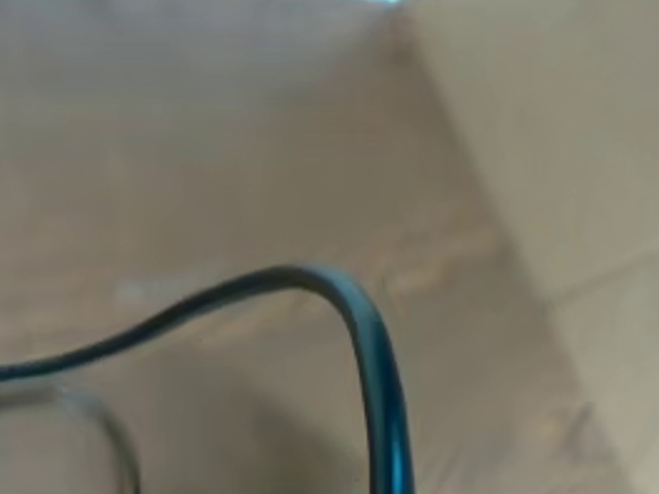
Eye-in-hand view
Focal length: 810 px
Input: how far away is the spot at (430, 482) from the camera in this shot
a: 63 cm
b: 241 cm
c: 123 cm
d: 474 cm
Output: a: 63 cm
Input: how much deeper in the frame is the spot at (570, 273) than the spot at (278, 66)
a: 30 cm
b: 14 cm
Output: b: 14 cm
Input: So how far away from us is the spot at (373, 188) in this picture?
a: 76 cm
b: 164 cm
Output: a: 76 cm
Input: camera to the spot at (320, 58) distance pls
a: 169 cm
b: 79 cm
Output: b: 79 cm
